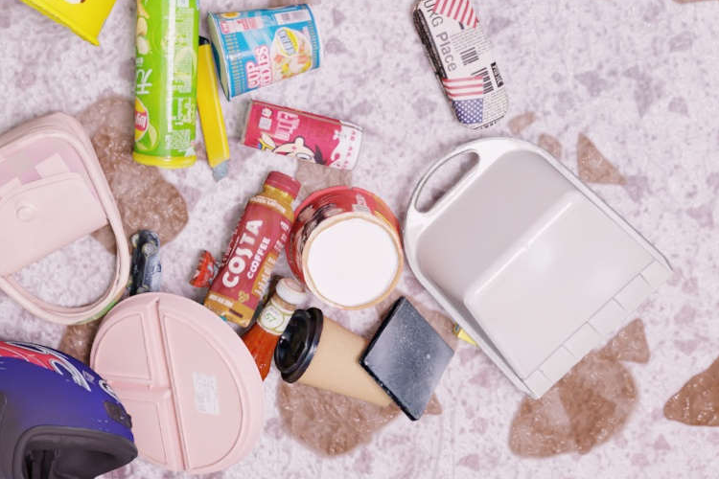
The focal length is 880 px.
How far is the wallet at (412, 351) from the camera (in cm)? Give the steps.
Edges: (401, 296), (416, 419)
Actual size across the line of sight ≈ 14.3 cm
Size in the image = √((416 − 401)² + (419 − 296)²) = 124 px
Depth = focal length × actual size / size in the image = 880 × 14.3 / 124 = 101.5 cm
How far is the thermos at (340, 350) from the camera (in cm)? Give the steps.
Edges: (278, 370), (391, 399)
Actual size across the line of sight ≈ 13.6 cm
Size in the image = √((391 − 278)² + (399 − 370)²) = 117 px
Depth = focal length × actual size / size in the image = 880 × 13.6 / 117 = 102.3 cm
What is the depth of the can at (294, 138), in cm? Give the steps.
Edges: (246, 122), (360, 149)
Actual size across the line of sight ≈ 13.1 cm
Size in the image = √((360 − 246)² + (149 − 122)²) = 117 px
Depth = focal length × actual size / size in the image = 880 × 13.1 / 117 = 98.5 cm
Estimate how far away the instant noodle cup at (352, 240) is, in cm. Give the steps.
Edges: (346, 186), (346, 310)
Actual size across the line of sight ≈ 13.8 cm
Size in the image = 310 − 186 = 124 px
Depth = focal length × actual size / size in the image = 880 × 13.8 / 124 = 97.9 cm
